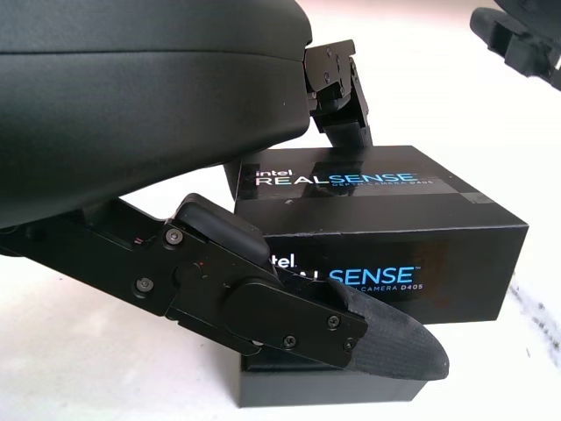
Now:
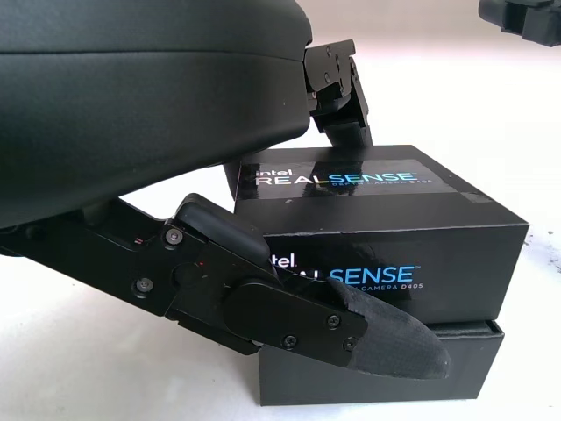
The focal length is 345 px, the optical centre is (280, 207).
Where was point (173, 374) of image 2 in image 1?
[162, 374]
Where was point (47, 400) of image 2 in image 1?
[50, 398]
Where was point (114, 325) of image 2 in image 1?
[106, 326]
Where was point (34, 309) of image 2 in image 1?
[27, 306]
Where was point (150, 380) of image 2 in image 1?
[141, 380]
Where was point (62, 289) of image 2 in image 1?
[53, 286]
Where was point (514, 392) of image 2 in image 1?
[445, 392]
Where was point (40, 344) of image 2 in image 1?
[37, 343]
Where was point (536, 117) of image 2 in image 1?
[510, 114]
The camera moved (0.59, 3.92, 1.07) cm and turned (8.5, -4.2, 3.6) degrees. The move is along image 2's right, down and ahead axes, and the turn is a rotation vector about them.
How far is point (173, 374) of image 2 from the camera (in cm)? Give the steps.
Match in image 1: (162, 374)
Lens distortion: small
Without the rotation = (162, 374) rotated by (-8.5, 4.2, -3.6) degrees = (193, 445)
Shift in y = 445 − 374 = 71 px
Pixels from centre = 445 − 207 = 238 px
Depth = (focal length × move down − pixels from centre × move ahead) / shift = (345 × 3.92 − 238 × 1.07) / 71 = (1352.4 − 254.66) / 71 = 1097.74 / 71 = 15.5 cm
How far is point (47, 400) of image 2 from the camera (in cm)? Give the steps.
Match in image 1: (50, 398)
Lens distortion: small
Without the rotation = (50, 398) rotated by (-8.5, 4.2, -3.6) degrees = (78, 475)
Shift in y = 475 − 400 = 75 px
Pixels from centre = 475 − 207 = 268 px
Depth = (focal length × move down − pixels from centre × move ahead) / shift = (345 × 3.92 − 268 × 1.07) / 75 = (1352.4 − 286.76) / 75 = 1065.64 / 75 = 14.2 cm
